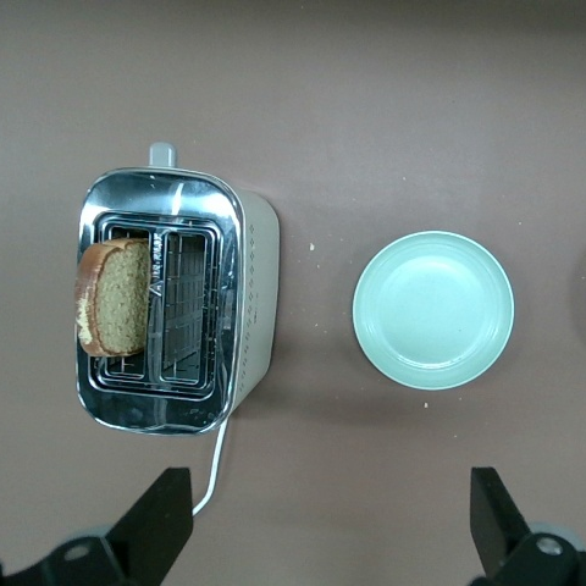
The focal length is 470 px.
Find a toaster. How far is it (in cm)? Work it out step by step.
Pixel: (210, 231)
Endpoints: (171, 433), (181, 168)
Size in the image = sqrt((181 - 171)^2 + (433 - 168)^2) = 265 px
Real size ≈ 24.4 cm
Depth = focal length * real size / size in the image = 470 * 24.4 / 265 = 43.3 cm
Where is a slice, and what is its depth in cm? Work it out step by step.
Pixel: (112, 274)
Endpoints: (112, 239), (112, 355)
Size in the image = 355 - 239 = 116 px
Real size ≈ 10.2 cm
Depth = focal length * real size / size in the image = 470 * 10.2 / 116 = 41.3 cm
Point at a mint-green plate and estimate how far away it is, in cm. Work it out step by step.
Pixel: (434, 298)
Endpoints: (376, 367), (490, 254)
Size in the image = sqrt((490 - 376)^2 + (367 - 254)^2) = 161 px
Real size ≈ 19.8 cm
Depth = focal length * real size / size in the image = 470 * 19.8 / 161 = 57.8 cm
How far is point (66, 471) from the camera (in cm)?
64.8
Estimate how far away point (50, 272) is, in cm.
61.5
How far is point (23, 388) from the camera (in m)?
0.635
